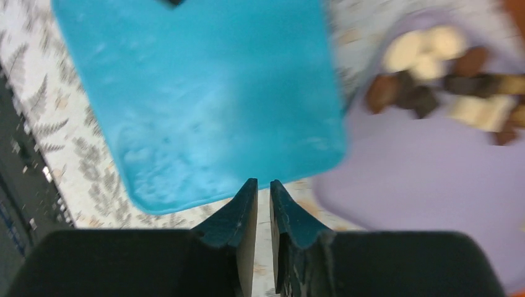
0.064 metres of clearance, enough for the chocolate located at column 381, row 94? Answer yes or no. yes
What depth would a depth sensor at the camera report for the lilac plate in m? 0.290
